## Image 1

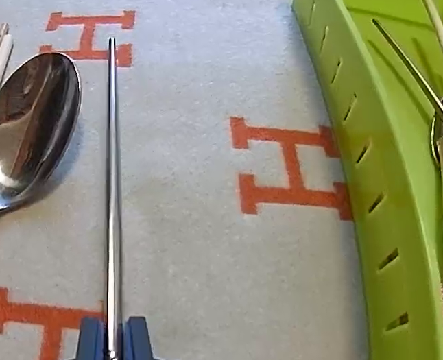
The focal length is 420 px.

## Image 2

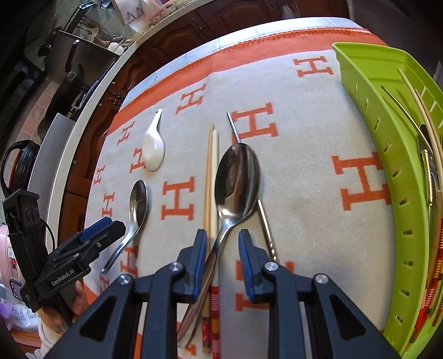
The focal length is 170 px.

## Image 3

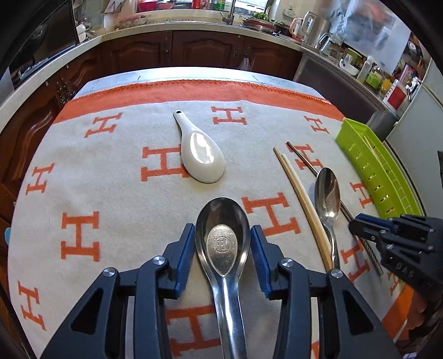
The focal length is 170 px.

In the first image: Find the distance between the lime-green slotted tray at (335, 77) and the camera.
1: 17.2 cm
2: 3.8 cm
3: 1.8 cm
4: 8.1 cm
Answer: 1: 17.2 cm
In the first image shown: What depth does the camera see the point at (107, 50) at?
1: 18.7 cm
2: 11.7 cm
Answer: 1: 18.7 cm
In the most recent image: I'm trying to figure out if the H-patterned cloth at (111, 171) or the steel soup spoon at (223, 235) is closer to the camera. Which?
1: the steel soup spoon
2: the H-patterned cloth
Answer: 1: the steel soup spoon
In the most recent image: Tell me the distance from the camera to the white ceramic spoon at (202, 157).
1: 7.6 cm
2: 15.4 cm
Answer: 2: 15.4 cm
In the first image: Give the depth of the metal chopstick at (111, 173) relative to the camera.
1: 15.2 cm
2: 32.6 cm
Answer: 1: 15.2 cm
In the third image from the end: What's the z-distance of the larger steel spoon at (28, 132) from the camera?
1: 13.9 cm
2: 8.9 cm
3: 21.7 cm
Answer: 1: 13.9 cm
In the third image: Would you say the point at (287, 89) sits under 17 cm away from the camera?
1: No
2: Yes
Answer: 1: No
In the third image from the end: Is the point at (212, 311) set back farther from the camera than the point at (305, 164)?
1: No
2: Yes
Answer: 1: No
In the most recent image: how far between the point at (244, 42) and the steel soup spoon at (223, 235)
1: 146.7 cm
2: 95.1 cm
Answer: 2: 95.1 cm
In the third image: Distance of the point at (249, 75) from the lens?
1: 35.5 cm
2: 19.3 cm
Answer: 1: 35.5 cm
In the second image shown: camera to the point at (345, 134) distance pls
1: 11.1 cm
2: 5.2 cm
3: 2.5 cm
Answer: 1: 11.1 cm
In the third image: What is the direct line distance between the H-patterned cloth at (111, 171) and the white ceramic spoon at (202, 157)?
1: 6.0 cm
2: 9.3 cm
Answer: 2: 9.3 cm
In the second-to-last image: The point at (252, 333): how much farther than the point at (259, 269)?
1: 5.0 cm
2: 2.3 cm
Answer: 2: 2.3 cm
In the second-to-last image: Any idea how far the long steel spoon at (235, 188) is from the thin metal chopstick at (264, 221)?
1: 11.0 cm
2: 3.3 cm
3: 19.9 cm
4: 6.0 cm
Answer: 2: 3.3 cm
